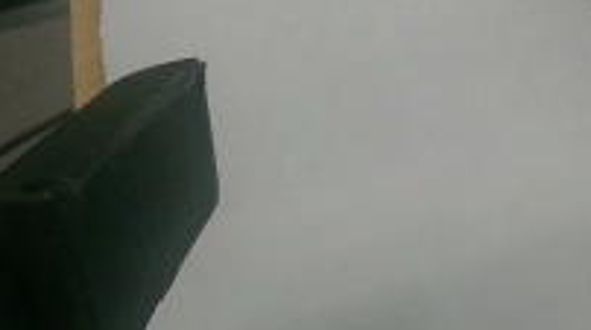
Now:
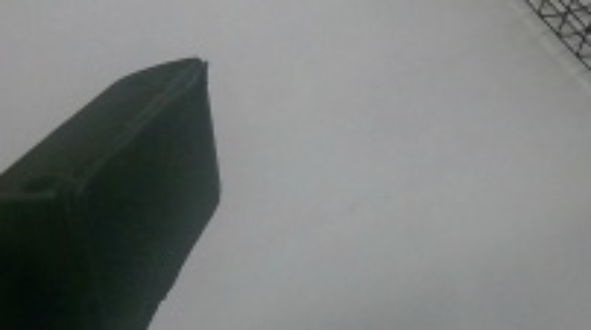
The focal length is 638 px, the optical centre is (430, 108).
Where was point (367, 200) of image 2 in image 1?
[444, 126]
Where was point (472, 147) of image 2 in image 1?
[537, 91]
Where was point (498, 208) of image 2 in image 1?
[559, 143]
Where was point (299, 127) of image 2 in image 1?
[385, 62]
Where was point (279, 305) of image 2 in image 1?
[367, 203]
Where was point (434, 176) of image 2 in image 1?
[503, 112]
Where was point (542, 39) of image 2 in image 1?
out of view
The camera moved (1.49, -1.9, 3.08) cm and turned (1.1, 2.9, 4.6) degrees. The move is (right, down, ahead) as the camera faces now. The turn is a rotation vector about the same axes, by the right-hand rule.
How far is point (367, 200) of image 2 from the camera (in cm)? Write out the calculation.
In image 1: (444, 126)
Lens distortion: small
With the camera's turn undone = (444, 126) rotated by (-1.1, -2.9, -4.6) degrees = (414, 138)
Parallax in y = 138 - 200 = -62 px
Pixels from centre = 138 - 108 = 30 px
Depth = (focal length * move down - pixels from centre * move ahead) / parallax = (638 * (-1.9) - 30 * 3.08) / (-62) = (-1212.2 - 92.4) / (-62) = -1304.6 / (-62) = 21.0 cm
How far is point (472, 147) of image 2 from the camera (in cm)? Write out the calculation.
In image 1: (537, 91)
Lens distortion: small
With the camera's turn undone = (537, 91) rotated by (-1.1, -2.9, -4.6) degrees = (503, 96)
Parallax in y = 96 - 147 = -51 px
Pixels from centre = 96 - 108 = -12 px
Depth = (focal length * move down - pixels from centre * move ahead) / parallax = (638 * (-1.9) - (-12) * 3.08) / (-51) = (-1212.2 - (-36.96)) / (-51) = -1175.24 / (-51) = 23.0 cm
